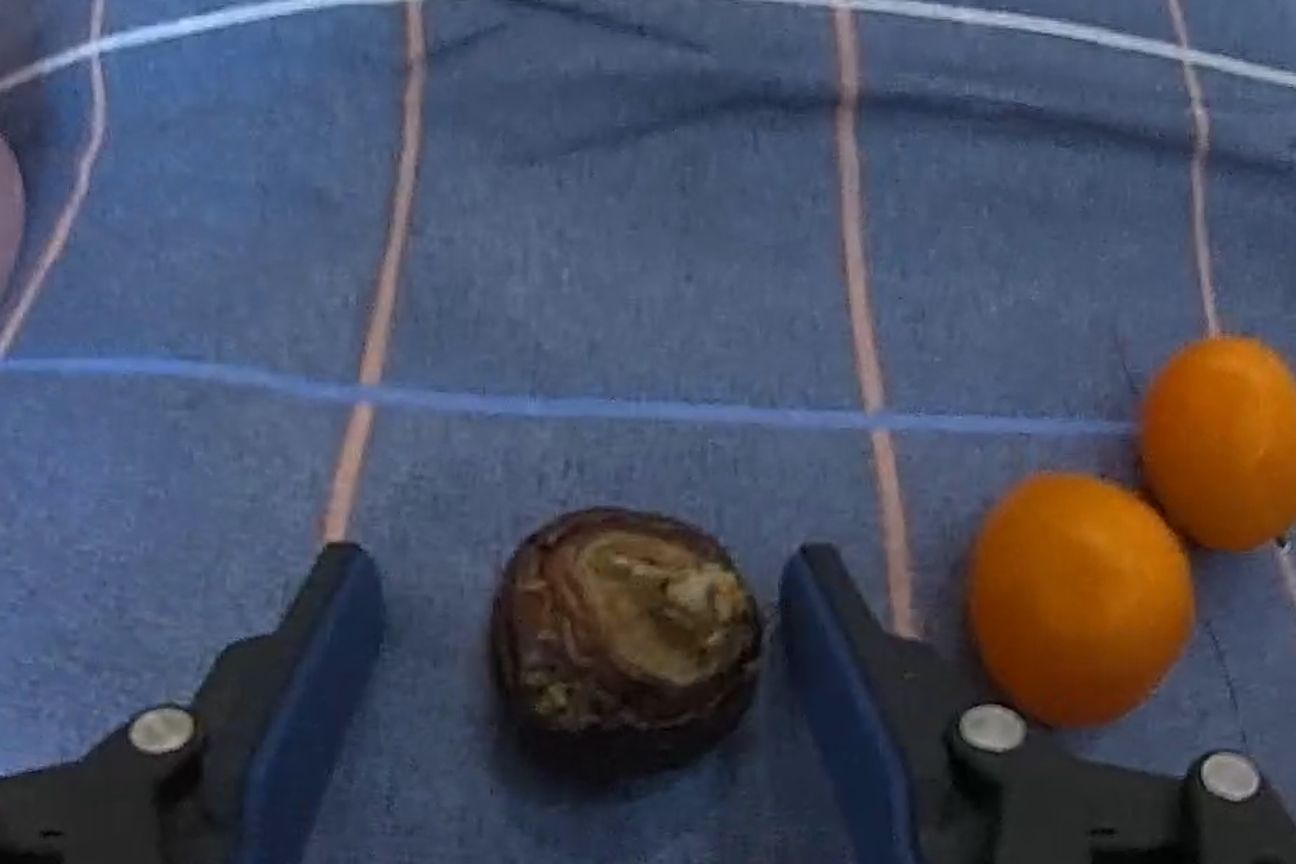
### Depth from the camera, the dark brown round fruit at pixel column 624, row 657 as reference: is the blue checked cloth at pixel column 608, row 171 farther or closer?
farther

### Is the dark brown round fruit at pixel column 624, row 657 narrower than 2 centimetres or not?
no

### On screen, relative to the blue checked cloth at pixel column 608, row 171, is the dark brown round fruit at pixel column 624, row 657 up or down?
down

